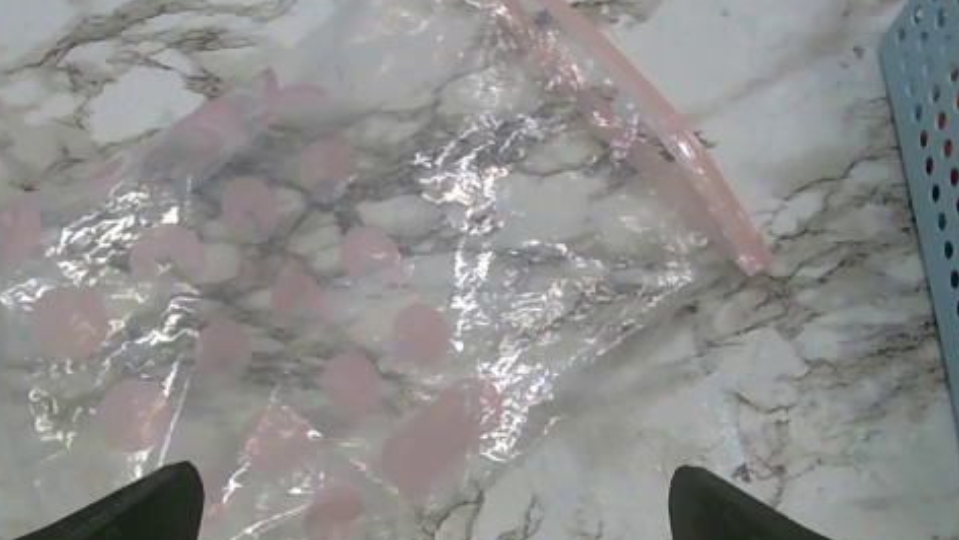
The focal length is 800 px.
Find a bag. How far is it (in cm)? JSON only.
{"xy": [334, 293], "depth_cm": 38.1}
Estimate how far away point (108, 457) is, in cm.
35.7
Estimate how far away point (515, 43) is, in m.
0.421
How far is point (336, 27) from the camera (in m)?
0.420
